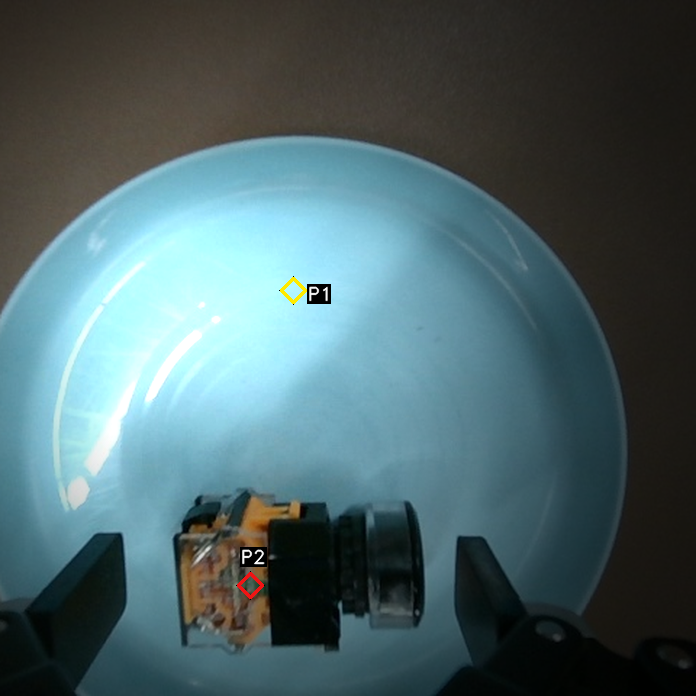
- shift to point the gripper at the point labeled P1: right: 0 centimetres, up: 8 centimetres
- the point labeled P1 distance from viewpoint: 17 centimetres
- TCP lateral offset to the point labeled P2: left: 1 centimetre
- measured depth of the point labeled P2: 15 centimetres
